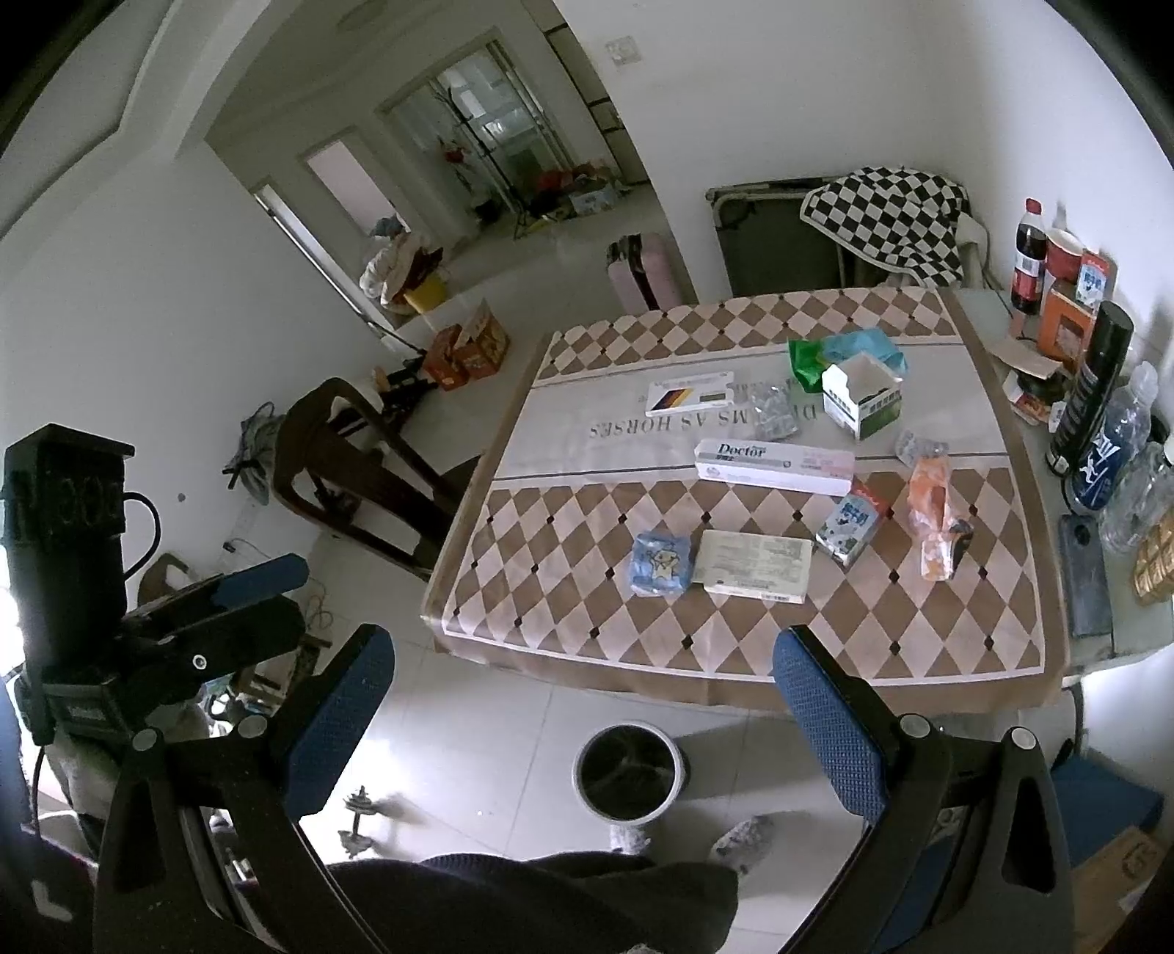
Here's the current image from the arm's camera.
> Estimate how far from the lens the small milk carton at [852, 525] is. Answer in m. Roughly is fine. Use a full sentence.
The camera sees the small milk carton at [852, 525] at a depth of 0.45 meters.
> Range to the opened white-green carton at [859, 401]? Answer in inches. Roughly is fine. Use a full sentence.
The opened white-green carton at [859, 401] sits 19 inches from the camera.
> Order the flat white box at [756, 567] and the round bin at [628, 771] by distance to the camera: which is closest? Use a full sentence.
When the flat white box at [756, 567] and the round bin at [628, 771] are compared by distance to the camera, the closer is the flat white box.
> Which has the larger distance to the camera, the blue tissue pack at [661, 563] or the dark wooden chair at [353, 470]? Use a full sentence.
Of the blue tissue pack at [661, 563] and the dark wooden chair at [353, 470], the more distant from the viewpoint is the dark wooden chair.
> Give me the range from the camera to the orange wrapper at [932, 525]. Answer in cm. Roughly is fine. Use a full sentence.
In this image, the depth of the orange wrapper at [932, 525] is roughly 39 centimeters.
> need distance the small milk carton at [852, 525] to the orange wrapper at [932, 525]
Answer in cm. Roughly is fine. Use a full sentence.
The real-world distance between the small milk carton at [852, 525] and the orange wrapper at [932, 525] is approximately 10 centimeters.
